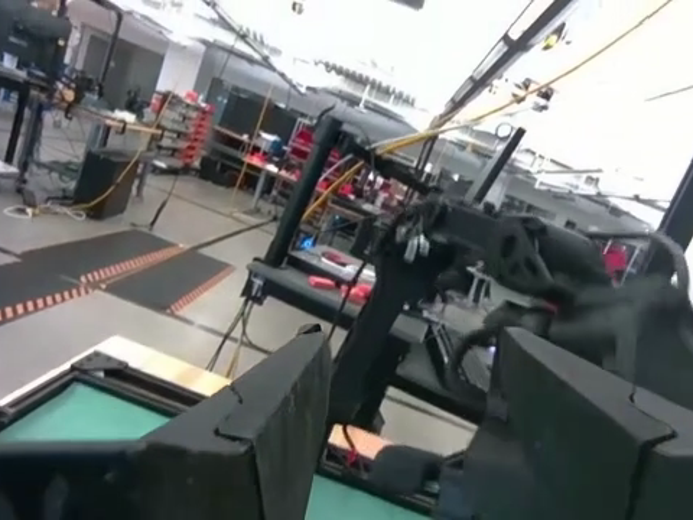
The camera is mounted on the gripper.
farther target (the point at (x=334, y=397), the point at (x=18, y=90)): the point at (x=18, y=90)
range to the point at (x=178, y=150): 5.69 m
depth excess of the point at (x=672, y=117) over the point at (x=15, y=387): 1.76 m
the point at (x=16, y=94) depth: 4.11 m
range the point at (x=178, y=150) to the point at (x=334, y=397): 5.60 m
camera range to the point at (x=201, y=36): 5.38 m
